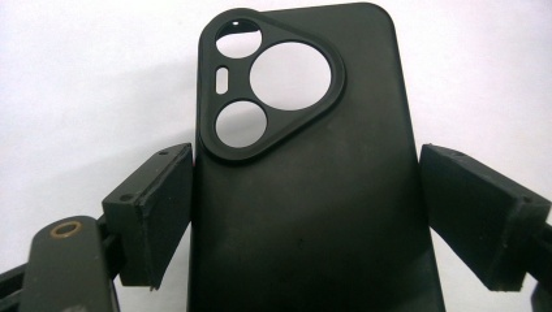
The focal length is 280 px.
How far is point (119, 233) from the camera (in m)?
0.066
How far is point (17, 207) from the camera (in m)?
0.133
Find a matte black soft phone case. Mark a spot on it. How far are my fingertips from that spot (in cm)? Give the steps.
Where the fingertips would meet: pixel (301, 172), depth ≈ 11.2 cm
Matte black soft phone case: pixel (311, 239), depth ≈ 8.8 cm
Ahead = object depth - fingertip depth = 8.8 - 11.2 = -2.4 cm
Right of the fingertips ≈ 0.1 cm
Down from the fingertips ≈ 2.0 cm
Distance = sqrt(ahead^2 + right^2 + down^2) = sqrt((-2.4)^2 + 0.1^2 + 2.0^2) = 3.1 cm
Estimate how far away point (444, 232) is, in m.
0.085
